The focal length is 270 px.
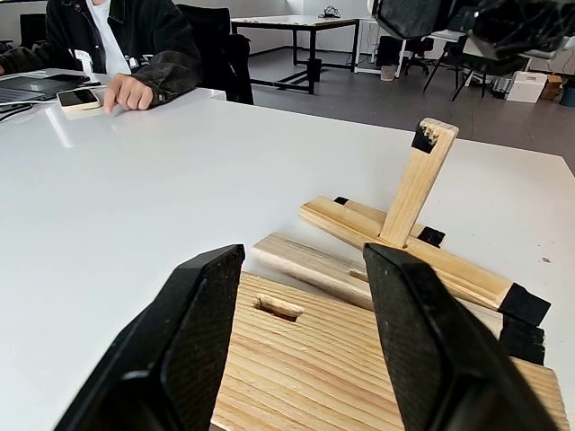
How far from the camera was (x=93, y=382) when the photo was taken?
5.1 cm

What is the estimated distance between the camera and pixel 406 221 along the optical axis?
25.0 centimetres

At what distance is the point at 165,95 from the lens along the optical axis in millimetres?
641

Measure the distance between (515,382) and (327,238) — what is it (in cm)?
25.8

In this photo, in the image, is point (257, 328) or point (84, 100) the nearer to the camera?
point (257, 328)

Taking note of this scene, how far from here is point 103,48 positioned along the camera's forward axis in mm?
818

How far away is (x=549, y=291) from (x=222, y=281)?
310 millimetres

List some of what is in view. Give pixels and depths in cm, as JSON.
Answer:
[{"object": "phone", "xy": [79, 98], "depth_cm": 60.1}, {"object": "short crossbar", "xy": [418, 180], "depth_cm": 23.0}]

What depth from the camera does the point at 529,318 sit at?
0.220m

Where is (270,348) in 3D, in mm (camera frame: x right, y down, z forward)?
(-16, 75, 176)

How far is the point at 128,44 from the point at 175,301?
1030 millimetres

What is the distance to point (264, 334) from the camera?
18.4 cm

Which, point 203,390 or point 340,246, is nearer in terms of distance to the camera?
point 203,390

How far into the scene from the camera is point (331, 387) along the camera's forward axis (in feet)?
0.522

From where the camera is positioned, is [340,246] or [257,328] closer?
[257,328]

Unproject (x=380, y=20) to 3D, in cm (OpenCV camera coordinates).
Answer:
(5.4, -13.5, 17.3)

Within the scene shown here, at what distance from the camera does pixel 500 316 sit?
216 millimetres

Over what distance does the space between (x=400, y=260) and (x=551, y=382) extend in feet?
0.595
